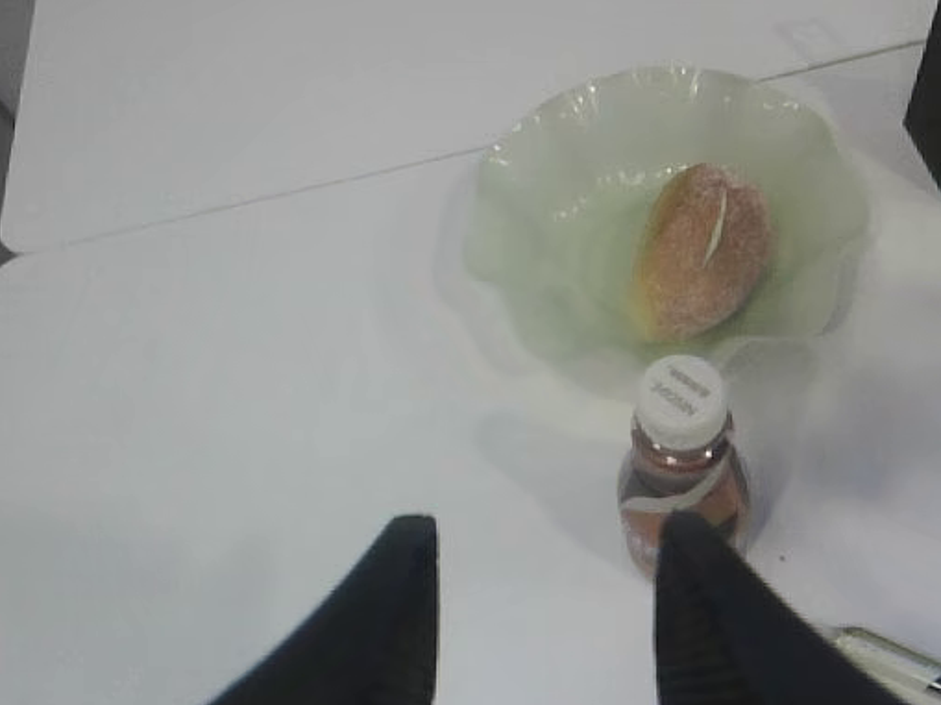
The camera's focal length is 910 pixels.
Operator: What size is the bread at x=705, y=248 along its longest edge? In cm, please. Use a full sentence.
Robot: The length of the bread at x=705, y=248 is about 9.6 centimetres.
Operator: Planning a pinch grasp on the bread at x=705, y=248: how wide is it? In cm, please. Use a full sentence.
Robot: The real width of the bread at x=705, y=248 is roughly 6.6 centimetres.
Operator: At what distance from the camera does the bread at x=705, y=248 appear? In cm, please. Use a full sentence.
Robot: From where the picture was taken, the bread at x=705, y=248 is about 47.0 centimetres away.
